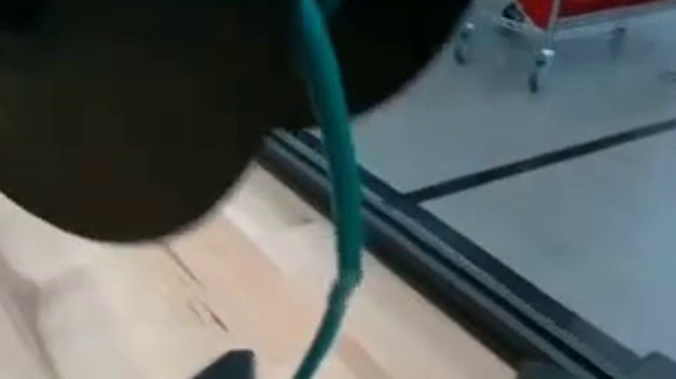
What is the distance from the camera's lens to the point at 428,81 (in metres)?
2.987

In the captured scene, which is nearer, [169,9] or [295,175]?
[169,9]

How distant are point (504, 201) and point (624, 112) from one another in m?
0.975

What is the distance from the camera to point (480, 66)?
317.7 centimetres

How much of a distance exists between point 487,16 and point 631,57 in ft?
2.324

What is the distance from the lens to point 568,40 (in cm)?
355.1

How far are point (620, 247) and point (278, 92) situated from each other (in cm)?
199.2

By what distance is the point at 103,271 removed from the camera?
0.378 meters

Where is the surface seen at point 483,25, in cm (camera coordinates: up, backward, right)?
(74.4, -333.7, 66.2)

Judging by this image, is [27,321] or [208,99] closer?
[208,99]

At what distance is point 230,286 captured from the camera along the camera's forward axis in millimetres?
370

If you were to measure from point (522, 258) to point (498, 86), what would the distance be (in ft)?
4.291

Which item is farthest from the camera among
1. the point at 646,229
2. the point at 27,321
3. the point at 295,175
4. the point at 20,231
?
the point at 646,229

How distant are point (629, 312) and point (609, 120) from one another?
121.9 centimetres

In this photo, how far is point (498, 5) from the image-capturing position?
3.286m

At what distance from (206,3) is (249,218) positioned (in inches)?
15.14

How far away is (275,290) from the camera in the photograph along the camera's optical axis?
1.207ft

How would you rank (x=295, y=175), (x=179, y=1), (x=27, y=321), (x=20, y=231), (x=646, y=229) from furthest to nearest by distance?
(x=646, y=229) → (x=295, y=175) → (x=20, y=231) → (x=27, y=321) → (x=179, y=1)

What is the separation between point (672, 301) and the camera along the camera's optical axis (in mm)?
1675

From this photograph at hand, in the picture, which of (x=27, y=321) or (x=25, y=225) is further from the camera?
(x=25, y=225)

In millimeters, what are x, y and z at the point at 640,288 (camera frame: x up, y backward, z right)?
(-245, -1718, 738)

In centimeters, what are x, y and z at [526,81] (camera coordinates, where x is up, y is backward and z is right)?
(44.3, -302.6, 78.7)

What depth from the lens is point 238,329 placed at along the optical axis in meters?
0.339
